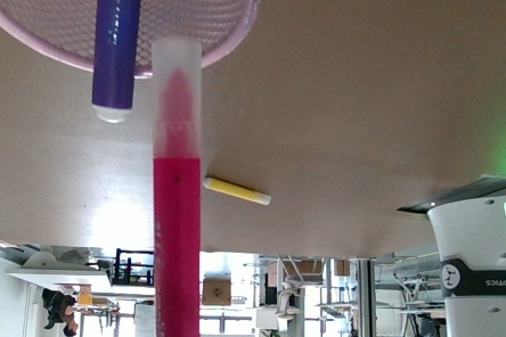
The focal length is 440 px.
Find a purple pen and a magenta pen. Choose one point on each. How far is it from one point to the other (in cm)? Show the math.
Purple pen: pixel (116, 37), depth ≈ 15.2 cm
Magenta pen: pixel (177, 274), depth ≈ 13.4 cm
Offset across the image ≈ 8.4 cm
Depth offset = 15.2 - 13.4 = 1.8 cm
Straight-line distance = √(offset across the image² + depth offset²) = √(8.4² + 1.8²) = 8.6 cm
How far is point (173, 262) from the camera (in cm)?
13.4
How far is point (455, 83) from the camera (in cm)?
34.7
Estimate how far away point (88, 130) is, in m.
0.453
